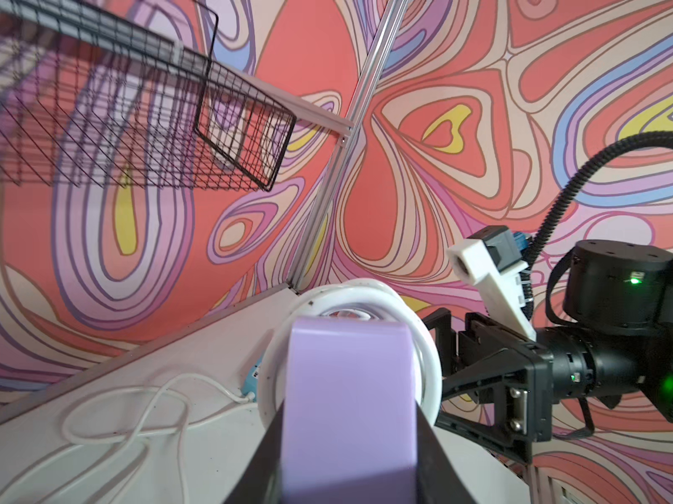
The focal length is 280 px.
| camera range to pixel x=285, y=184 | 0.651m |
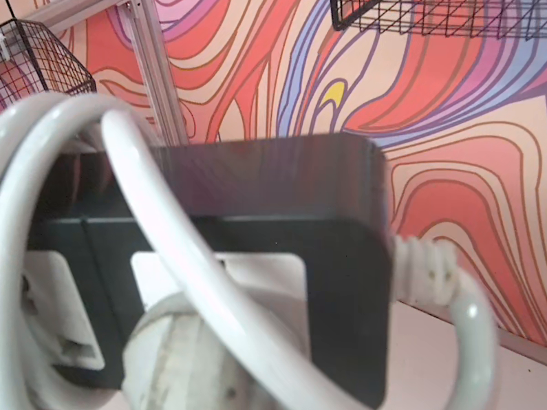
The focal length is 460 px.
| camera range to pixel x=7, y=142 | 0.085m |
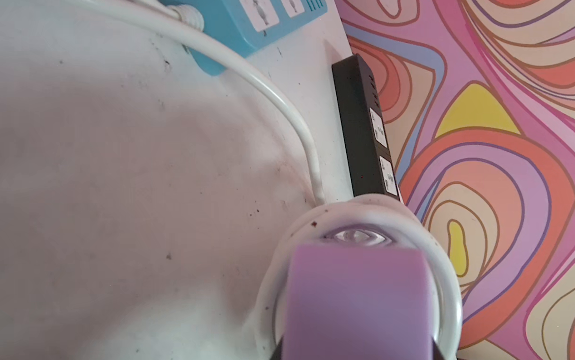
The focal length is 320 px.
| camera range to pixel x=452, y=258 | 0.488m |
